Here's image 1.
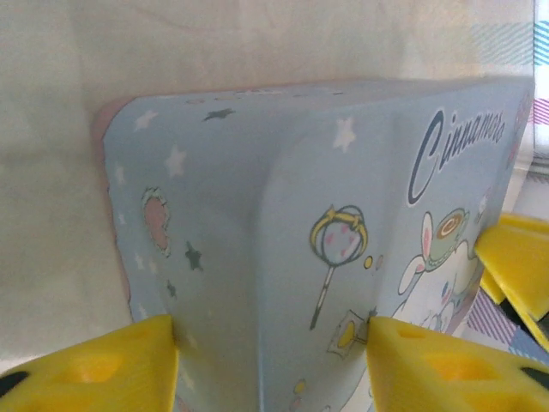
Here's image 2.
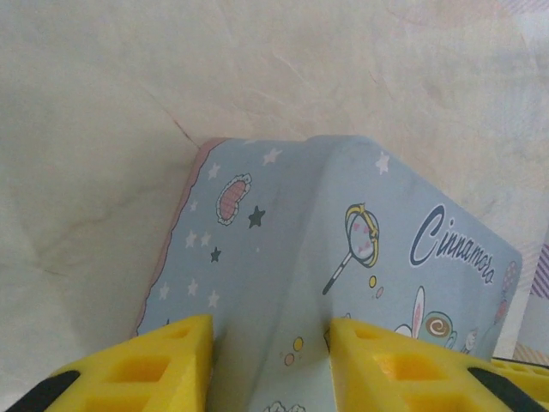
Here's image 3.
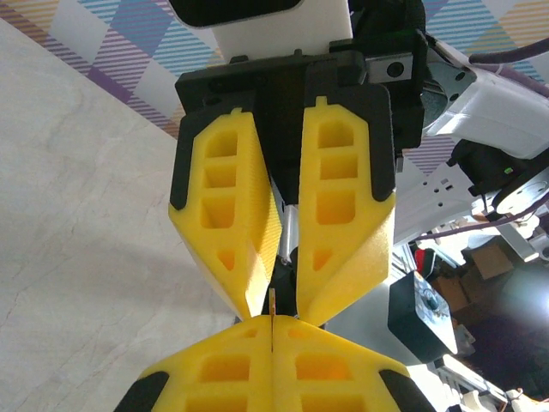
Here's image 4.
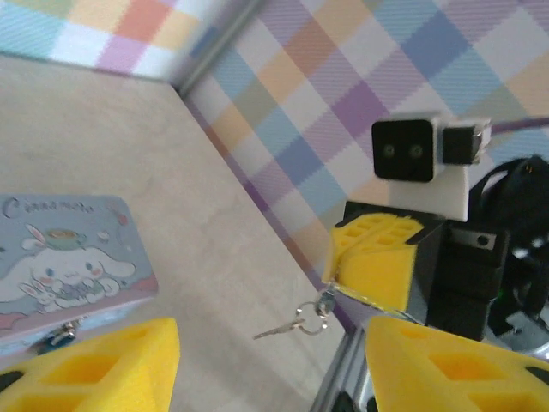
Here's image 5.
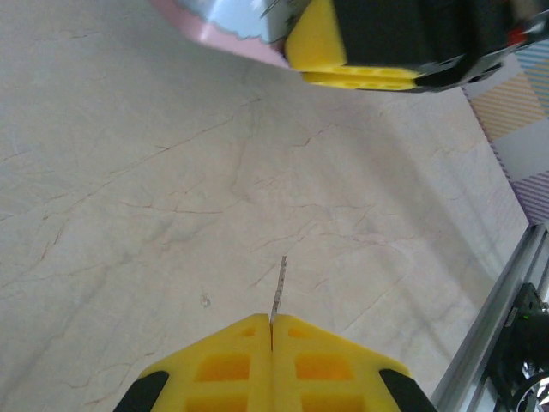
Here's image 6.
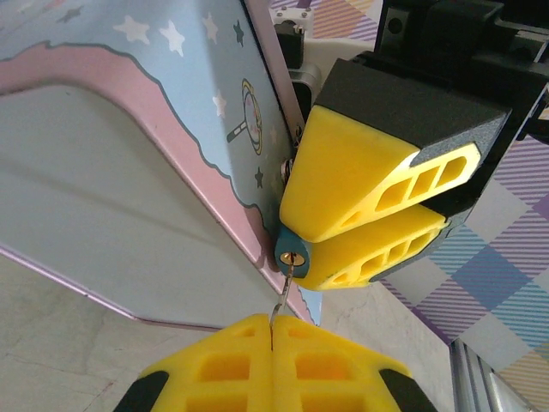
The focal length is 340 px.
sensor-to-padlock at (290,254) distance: 107 mm.
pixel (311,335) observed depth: 77 mm.
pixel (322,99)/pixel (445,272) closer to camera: Pixel (322,99).
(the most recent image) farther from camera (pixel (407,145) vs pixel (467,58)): Pixel (467,58).
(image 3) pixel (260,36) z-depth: 121 mm.
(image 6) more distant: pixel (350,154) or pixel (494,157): Pixel (494,157).
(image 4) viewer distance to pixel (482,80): 608 mm.
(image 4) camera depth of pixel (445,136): 203 mm.
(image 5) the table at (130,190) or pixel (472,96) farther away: Pixel (472,96).
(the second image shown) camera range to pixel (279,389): 84 mm.
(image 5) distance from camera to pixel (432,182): 399 mm.
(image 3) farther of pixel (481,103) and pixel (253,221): Pixel (481,103).
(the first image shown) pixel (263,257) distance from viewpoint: 58 mm.
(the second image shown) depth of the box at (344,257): 93 mm.
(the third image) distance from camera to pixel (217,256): 92 mm.
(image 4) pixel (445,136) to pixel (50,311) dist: 325 mm.
